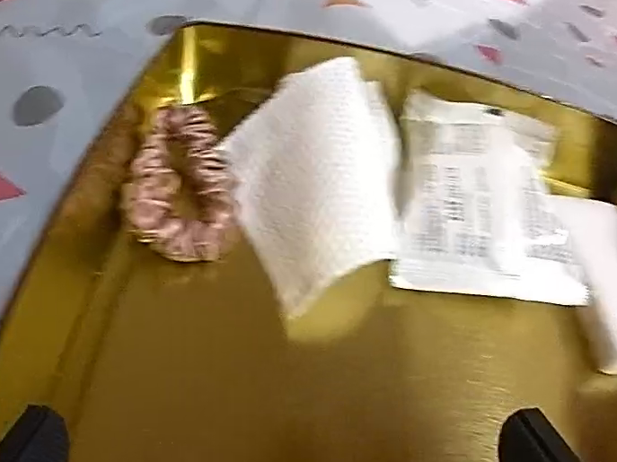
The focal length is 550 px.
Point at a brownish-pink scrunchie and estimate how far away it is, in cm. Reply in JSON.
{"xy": [184, 239], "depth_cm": 22.1}
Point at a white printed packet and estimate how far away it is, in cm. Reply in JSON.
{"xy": [478, 222], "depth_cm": 22.2}
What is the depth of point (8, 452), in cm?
8.5
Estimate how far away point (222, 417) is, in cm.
18.9
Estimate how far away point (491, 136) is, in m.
0.25
